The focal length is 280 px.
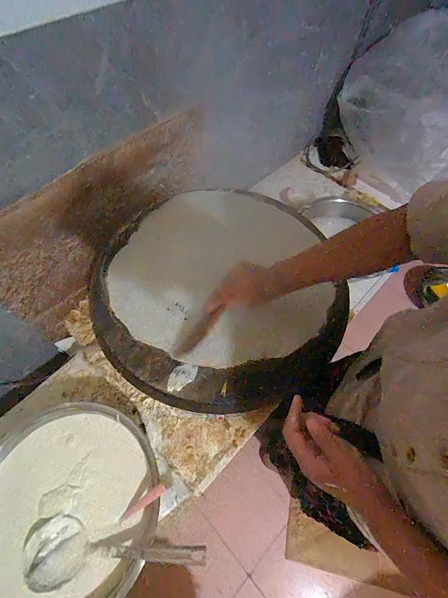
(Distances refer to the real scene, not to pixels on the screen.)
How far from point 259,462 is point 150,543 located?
74.1 centimetres

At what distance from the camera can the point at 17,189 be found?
555mm

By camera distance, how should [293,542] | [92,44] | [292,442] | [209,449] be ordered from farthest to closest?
1. [293,542]
2. [209,449]
3. [92,44]
4. [292,442]

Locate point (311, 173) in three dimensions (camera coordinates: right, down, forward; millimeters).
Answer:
(380, -543, 1213)

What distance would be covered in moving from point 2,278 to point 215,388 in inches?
22.00

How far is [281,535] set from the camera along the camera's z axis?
1.106 m

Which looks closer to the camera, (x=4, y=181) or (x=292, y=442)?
(x=292, y=442)

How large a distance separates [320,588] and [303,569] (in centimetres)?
7.6

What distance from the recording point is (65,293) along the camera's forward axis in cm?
80.4

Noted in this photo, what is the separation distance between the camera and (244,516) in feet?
3.690

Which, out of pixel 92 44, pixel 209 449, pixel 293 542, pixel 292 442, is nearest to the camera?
pixel 292 442

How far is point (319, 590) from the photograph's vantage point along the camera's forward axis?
1.025 metres

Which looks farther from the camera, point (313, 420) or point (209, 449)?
point (209, 449)

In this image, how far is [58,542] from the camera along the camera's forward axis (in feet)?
1.848

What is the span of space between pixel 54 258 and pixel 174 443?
1.818 feet

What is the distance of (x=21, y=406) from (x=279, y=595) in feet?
3.682

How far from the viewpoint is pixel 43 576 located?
53.0 centimetres

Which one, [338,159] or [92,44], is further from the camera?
[338,159]

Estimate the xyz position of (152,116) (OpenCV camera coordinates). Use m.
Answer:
(-0.169, -0.432, 0.662)

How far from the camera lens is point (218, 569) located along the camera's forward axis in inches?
40.98

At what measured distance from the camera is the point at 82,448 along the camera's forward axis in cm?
62.9

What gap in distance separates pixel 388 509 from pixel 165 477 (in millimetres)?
548

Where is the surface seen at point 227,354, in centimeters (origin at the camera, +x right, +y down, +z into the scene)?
(0.7, 10.4, 52.1)
